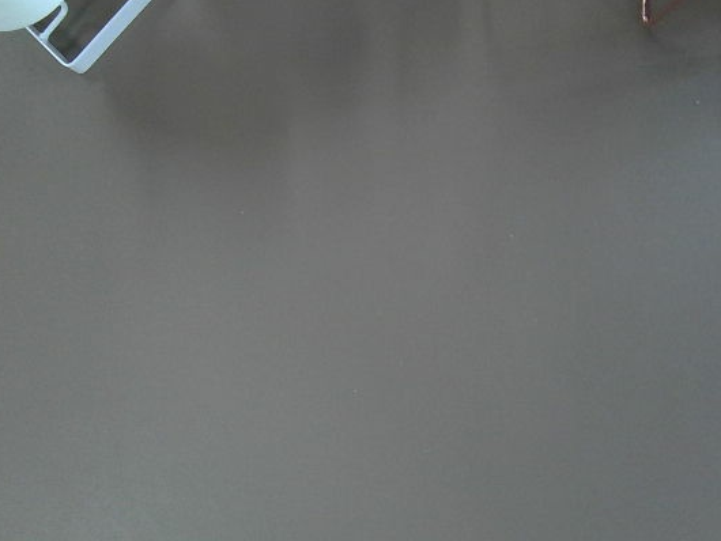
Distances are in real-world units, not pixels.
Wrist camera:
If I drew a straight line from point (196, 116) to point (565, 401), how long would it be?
About 0.267m apart.
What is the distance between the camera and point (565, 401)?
Approximately 0.353m.
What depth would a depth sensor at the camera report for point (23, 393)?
The depth is 0.383m.
